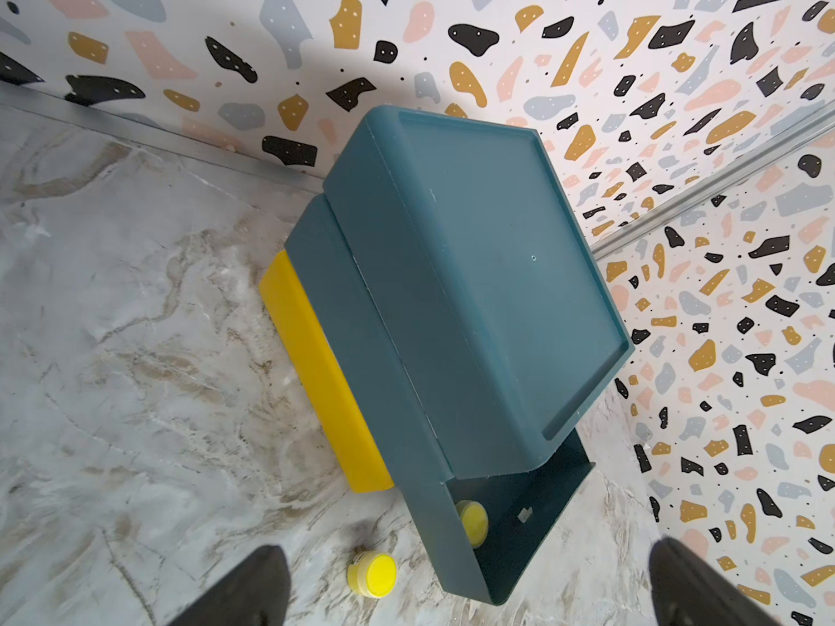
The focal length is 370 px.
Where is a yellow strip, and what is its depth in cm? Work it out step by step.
Position in the image: (286, 300)
Opposite edges: (270, 265), (374, 491)
Size in the image = √((374 - 270)² + (491 - 265)²) = 249 px
True size ≈ 19.4 cm
Depth = focal length × true size / size in the image = 370 × 19.4 / 249 = 28.8 cm
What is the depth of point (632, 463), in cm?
73.0
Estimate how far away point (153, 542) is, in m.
0.256
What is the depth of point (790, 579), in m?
0.647
